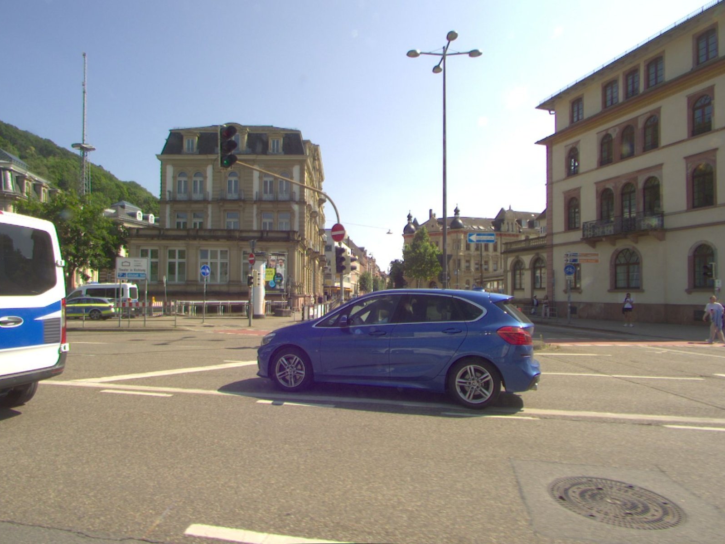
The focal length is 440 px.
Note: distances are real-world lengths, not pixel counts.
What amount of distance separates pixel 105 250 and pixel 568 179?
39.6 meters

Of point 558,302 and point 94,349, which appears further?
point 558,302

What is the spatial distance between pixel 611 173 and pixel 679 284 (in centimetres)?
820

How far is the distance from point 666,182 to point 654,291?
5979 mm

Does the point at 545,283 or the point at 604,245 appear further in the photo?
the point at 545,283

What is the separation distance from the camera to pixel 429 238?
79.3m

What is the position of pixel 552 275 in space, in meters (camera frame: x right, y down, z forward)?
(14.24, 0.26, 34.29)

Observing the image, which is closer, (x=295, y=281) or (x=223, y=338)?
(x=223, y=338)

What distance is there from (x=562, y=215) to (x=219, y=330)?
85.1ft

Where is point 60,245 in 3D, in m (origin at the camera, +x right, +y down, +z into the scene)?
(-3.71, -0.32, 5.31)

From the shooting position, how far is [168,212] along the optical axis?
1796 inches

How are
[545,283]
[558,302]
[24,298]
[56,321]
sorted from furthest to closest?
[545,283] > [558,302] > [56,321] > [24,298]

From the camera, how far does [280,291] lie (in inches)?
1300

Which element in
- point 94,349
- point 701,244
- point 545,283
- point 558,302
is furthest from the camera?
point 545,283

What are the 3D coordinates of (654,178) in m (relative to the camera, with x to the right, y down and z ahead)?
(17.19, -5.27, 27.24)

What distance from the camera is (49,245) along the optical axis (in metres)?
5.18

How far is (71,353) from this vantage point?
5.29 metres

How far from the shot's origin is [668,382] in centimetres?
828

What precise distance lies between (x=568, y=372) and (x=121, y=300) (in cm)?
3036

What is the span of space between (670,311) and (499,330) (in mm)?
25224

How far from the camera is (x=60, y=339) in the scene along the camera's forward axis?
518 centimetres

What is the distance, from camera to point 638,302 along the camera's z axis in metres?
27.4

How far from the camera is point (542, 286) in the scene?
121 feet
